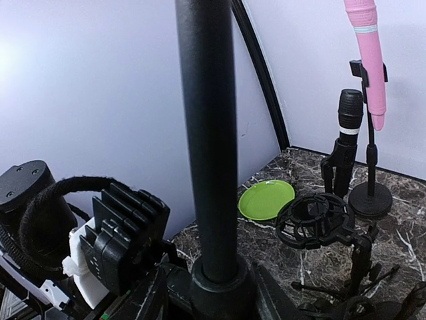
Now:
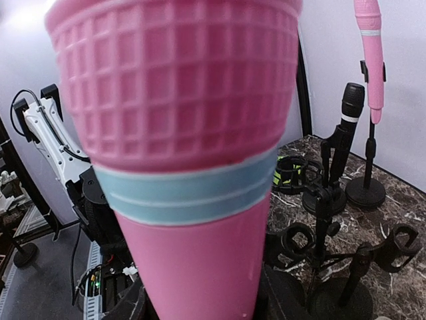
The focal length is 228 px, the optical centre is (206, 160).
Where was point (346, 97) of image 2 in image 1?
[342, 107]
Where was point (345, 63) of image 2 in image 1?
[318, 64]
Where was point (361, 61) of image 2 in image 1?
[352, 62]
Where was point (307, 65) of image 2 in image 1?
[272, 73]
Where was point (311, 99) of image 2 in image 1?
[282, 108]
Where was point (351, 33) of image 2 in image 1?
[320, 30]
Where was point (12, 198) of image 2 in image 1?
out of view
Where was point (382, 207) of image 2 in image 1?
[392, 211]
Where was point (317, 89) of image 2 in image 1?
[288, 97]
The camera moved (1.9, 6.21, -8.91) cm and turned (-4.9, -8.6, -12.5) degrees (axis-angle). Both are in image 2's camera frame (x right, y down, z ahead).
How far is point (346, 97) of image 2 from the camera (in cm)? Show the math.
Match in image 1: (342, 107)
Lens distortion: too large to triangulate
Depth ≈ 36.0 cm
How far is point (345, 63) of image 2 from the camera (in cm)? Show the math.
Match in image 1: (318, 64)
Lens distortion: too large to triangulate
Depth ≈ 53.8 cm
